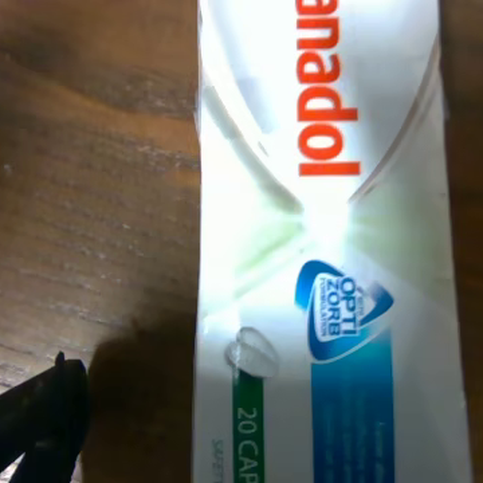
Q: how far are the fingertips from the white Panadol cardboard box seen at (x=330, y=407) in mm?
Answer: 20 millimetres.
